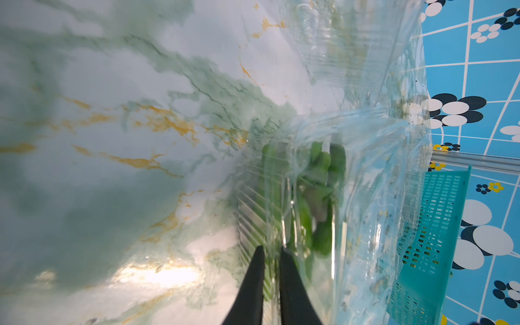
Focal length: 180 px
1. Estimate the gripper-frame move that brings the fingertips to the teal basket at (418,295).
24.4 cm to the right / 24.2 cm down / 10.4 cm forward.
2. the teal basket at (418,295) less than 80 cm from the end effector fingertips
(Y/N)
Y.
